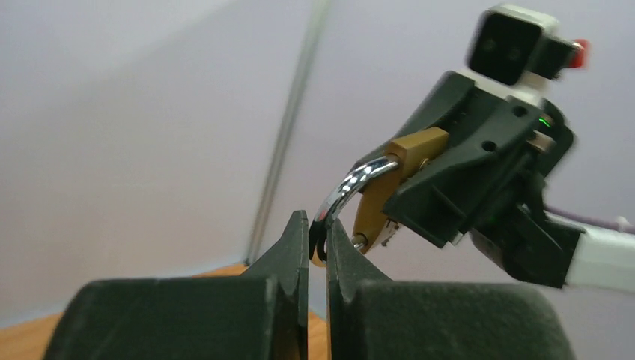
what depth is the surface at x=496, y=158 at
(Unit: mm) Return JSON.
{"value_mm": 176}
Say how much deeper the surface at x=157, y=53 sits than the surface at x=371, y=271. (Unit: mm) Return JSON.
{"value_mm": 503}
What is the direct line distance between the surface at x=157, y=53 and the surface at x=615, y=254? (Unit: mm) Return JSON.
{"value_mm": 698}
